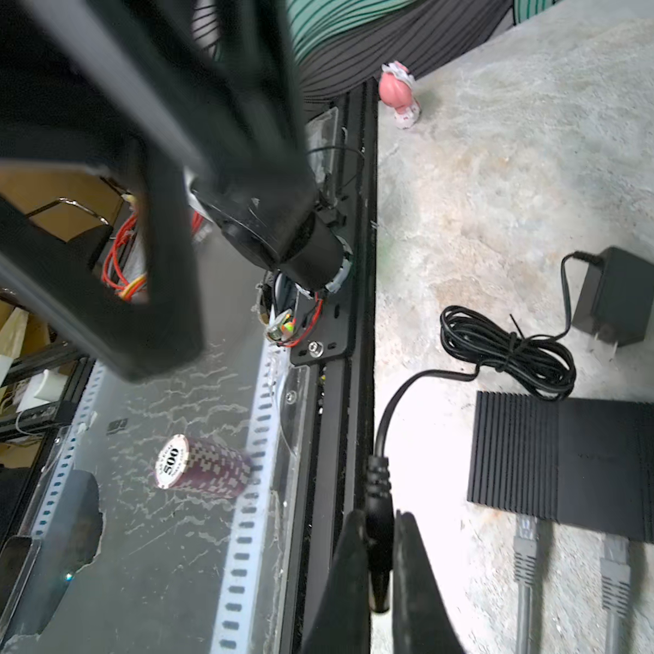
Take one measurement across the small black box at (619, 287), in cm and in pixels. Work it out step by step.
Real size: about 5.7 cm
Edge pixels: (604, 341), (630, 253)
Size in pixels = sqrt((630 - 604)^2 + (341 - 253)^2) = 92 px
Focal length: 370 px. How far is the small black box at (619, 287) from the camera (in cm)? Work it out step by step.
Depth = focal length * real size / size in pixels = 370 * 5.7 / 92 = 22.9 cm
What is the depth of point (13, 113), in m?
0.08
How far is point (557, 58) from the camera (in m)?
0.38
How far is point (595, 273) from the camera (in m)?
0.25
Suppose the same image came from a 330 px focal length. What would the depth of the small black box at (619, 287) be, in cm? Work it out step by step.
Depth = focal length * real size / size in pixels = 330 * 5.7 / 92 = 20.4 cm
